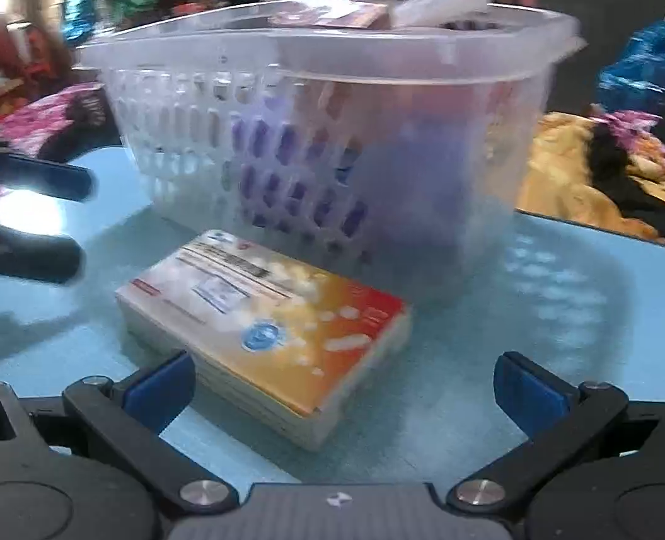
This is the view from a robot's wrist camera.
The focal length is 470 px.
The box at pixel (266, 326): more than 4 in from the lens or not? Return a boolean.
True
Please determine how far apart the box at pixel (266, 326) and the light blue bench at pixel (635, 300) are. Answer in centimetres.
It comes to 18.5 cm.
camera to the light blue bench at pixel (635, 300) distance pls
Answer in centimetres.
Depth: 20.9 cm.
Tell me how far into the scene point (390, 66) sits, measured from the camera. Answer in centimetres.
I'd estimate 13.9 cm.
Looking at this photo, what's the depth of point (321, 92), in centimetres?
The camera is 17.3 cm from point (321, 92).
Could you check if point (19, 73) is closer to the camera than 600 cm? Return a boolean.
True
